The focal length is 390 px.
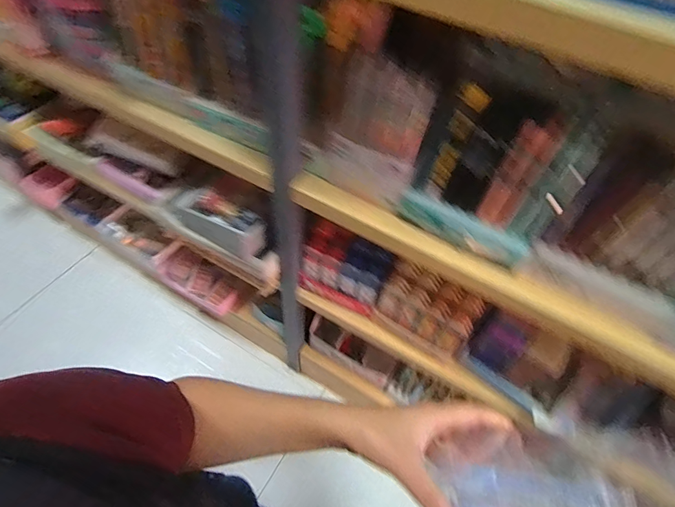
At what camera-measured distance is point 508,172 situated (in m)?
0.364

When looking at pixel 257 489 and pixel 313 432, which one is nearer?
pixel 313 432

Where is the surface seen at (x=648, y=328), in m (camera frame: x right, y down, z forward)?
(0.298, 0.071, 0.374)

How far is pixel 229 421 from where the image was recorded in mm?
370

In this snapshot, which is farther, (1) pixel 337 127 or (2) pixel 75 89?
(2) pixel 75 89

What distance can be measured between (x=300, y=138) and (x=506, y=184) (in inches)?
8.99

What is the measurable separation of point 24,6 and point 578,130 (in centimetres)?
76.9

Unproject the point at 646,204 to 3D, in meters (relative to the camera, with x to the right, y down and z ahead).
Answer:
(0.252, -0.040, 0.320)

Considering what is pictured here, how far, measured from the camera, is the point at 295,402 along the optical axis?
1.193 feet

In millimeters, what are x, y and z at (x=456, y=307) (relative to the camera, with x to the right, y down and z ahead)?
(163, 74, 538)

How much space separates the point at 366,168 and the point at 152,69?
341mm

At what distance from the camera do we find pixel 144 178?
0.777m

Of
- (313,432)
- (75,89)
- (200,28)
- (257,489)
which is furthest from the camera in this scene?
(257,489)

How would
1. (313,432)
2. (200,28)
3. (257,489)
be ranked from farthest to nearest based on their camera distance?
(257,489), (200,28), (313,432)

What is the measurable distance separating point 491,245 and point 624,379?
30.1 centimetres

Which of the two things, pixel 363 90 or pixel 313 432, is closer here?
pixel 313 432

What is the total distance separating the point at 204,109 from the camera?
52.2 cm

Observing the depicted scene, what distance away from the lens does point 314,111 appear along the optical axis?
0.433 m

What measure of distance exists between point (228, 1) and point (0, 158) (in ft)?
3.550

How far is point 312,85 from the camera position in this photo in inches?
16.38

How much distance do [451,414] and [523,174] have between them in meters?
0.222

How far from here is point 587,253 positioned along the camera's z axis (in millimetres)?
375

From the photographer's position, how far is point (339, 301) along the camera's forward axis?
0.659 m
